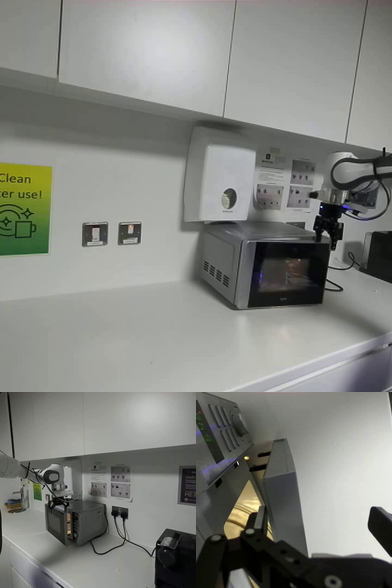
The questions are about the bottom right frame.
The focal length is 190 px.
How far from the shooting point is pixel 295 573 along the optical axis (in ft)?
0.251

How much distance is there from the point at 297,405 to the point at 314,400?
3.4 cm

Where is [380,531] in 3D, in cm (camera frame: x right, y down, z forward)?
(6.8, 3.2, 15.2)

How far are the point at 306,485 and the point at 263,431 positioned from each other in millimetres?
144

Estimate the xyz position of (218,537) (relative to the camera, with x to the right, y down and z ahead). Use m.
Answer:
(-0.044, 0.028, 0.107)

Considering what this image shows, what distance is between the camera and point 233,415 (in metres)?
0.261

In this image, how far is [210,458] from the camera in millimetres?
151

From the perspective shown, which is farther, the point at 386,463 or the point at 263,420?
the point at 386,463

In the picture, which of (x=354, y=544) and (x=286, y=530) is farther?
(x=354, y=544)

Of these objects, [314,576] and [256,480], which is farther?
[256,480]

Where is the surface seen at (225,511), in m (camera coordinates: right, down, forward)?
(-0.078, 0.025, 0.204)

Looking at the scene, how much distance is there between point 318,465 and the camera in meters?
0.395

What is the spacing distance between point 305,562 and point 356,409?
351 mm

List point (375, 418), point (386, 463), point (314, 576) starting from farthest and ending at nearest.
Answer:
point (386, 463) → point (375, 418) → point (314, 576)

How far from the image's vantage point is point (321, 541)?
0.465 m

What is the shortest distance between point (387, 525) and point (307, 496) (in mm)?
280

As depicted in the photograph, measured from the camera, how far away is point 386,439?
1.269 ft

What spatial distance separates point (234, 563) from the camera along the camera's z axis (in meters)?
0.110

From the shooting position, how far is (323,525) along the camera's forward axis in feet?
1.473

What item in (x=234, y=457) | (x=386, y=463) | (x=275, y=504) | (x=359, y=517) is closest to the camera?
(x=275, y=504)

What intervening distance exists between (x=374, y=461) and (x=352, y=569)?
0.361 meters

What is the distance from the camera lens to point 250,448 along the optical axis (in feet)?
1.219

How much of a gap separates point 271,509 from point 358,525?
35.0 centimetres
